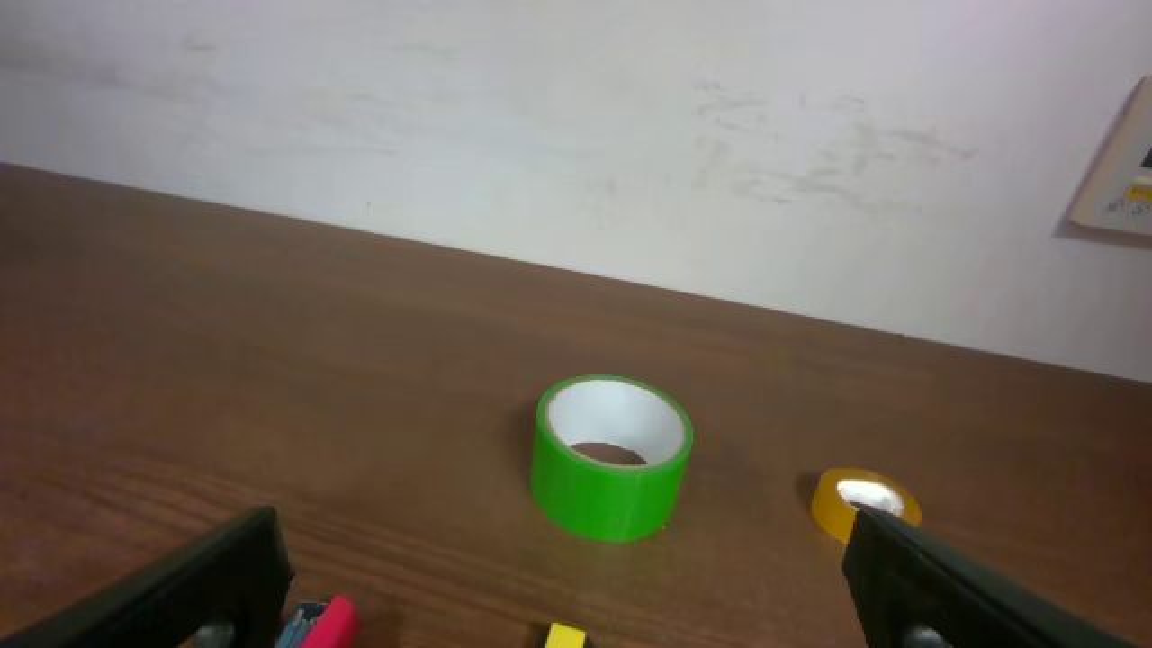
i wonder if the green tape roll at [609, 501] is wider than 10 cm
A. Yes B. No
B
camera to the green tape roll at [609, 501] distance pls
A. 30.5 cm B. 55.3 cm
A
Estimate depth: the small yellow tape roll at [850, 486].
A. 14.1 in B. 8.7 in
A
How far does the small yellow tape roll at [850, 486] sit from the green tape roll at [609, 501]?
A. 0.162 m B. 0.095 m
A
